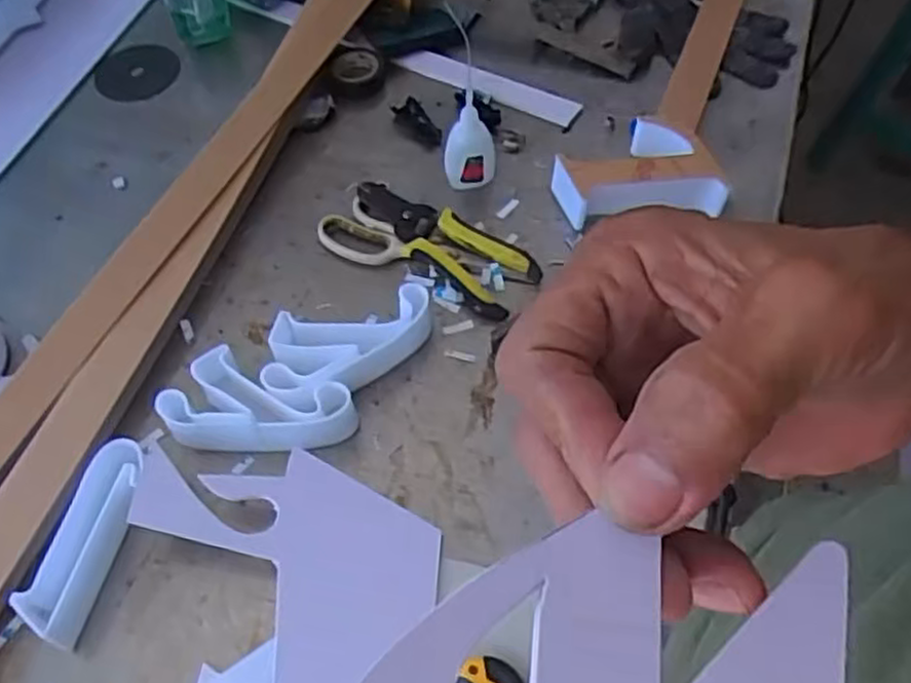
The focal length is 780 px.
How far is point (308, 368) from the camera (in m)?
0.56
